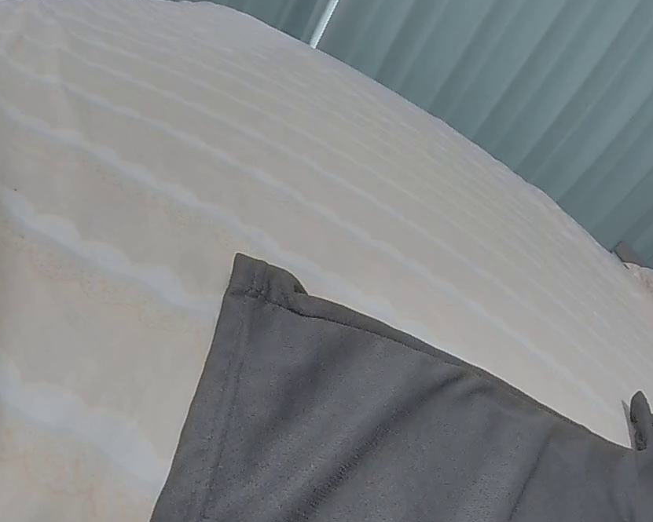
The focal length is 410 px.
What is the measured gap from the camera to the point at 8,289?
0.431ft

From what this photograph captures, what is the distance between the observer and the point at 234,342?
165mm

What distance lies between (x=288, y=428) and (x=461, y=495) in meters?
0.088

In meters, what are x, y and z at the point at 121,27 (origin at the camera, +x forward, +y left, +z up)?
(0.504, 0.266, 0.340)

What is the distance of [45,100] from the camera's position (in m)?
0.258

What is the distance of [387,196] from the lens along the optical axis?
1.353 feet

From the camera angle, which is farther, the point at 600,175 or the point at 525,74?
the point at 600,175

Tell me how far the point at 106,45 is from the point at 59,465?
1.575 ft

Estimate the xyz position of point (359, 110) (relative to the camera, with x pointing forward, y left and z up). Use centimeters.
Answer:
(68.6, -5.8, 25.0)

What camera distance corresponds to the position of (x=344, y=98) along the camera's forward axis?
70.9 cm

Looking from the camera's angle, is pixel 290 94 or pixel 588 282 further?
pixel 588 282

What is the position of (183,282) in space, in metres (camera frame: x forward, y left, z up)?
(0.184, 0.066, -0.009)

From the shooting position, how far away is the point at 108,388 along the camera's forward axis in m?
0.124

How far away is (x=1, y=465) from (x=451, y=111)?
5.143 ft

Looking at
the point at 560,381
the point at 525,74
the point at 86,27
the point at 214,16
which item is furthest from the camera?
the point at 525,74

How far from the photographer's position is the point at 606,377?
399 mm

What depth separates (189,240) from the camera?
0.689 ft

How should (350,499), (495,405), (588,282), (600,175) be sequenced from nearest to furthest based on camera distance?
(350,499) < (495,405) < (588,282) < (600,175)

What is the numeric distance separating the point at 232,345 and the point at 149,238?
0.076 meters

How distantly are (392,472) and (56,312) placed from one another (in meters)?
0.151

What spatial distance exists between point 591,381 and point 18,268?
46.5cm

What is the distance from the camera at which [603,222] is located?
154.2 centimetres

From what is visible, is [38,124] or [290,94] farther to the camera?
[290,94]
